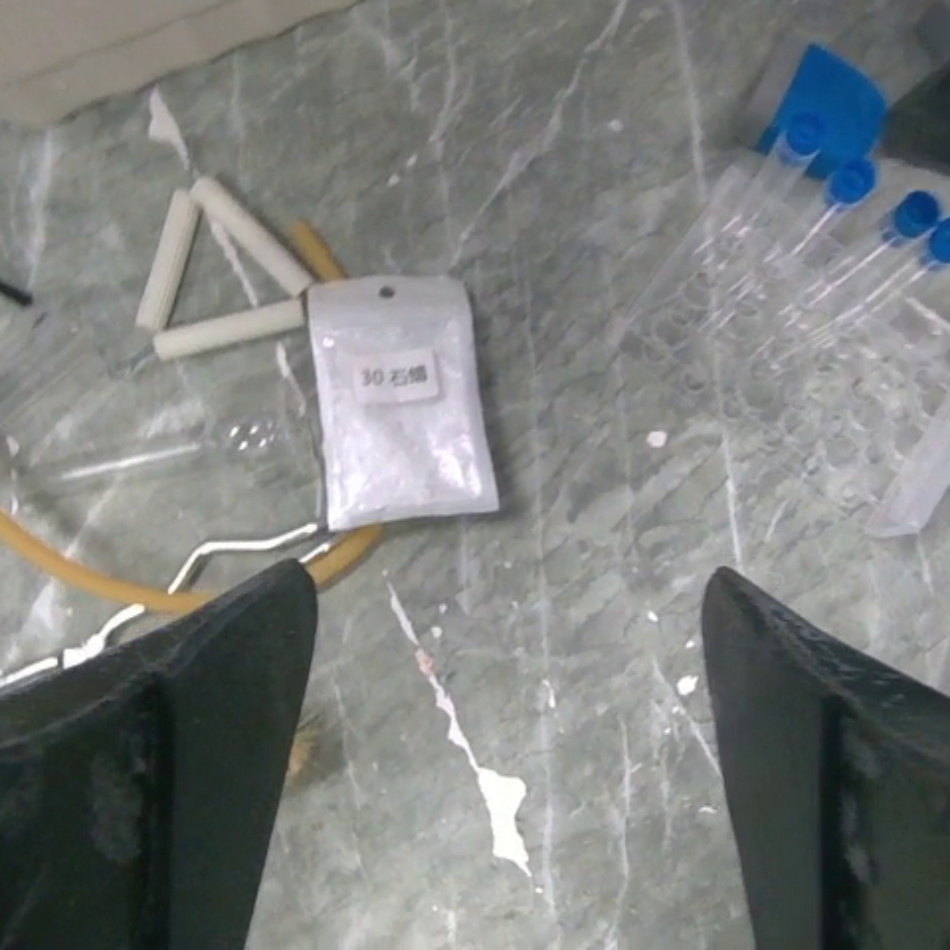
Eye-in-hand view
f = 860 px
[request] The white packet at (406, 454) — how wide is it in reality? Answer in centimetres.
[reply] about 5.7 cm
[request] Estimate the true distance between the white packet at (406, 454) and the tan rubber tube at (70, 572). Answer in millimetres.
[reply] about 118 mm
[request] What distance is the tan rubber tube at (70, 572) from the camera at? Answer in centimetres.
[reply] about 28.1 cm
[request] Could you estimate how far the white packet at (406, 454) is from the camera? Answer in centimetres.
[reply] about 30.3 cm
